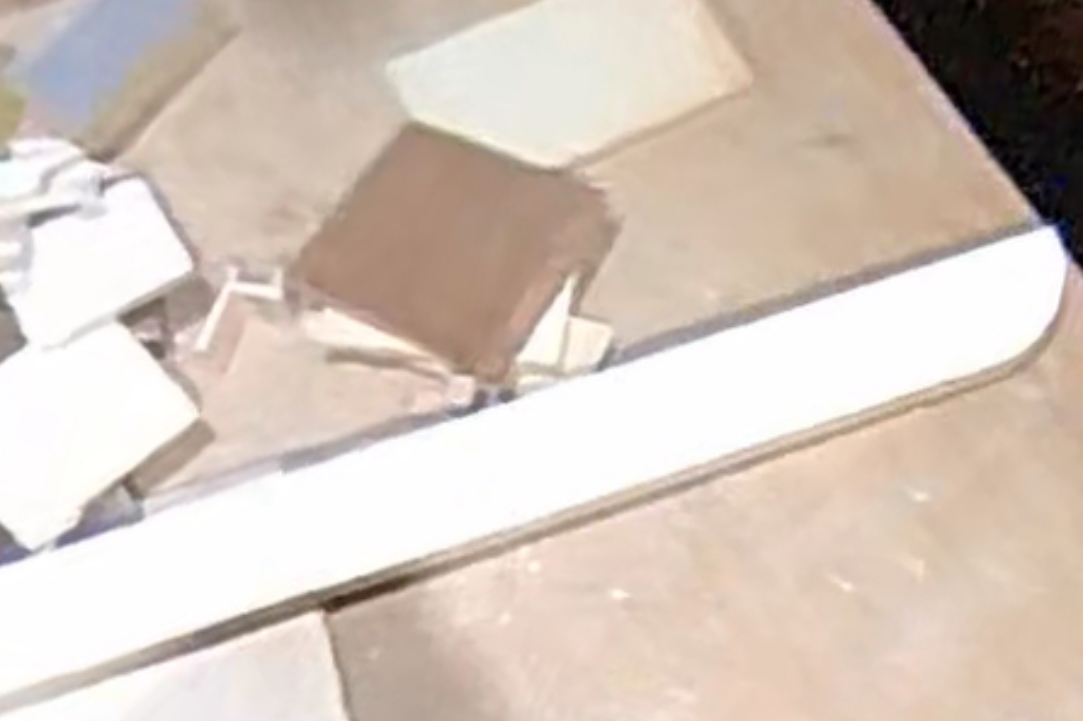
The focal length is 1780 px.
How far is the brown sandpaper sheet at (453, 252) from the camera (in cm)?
66.8
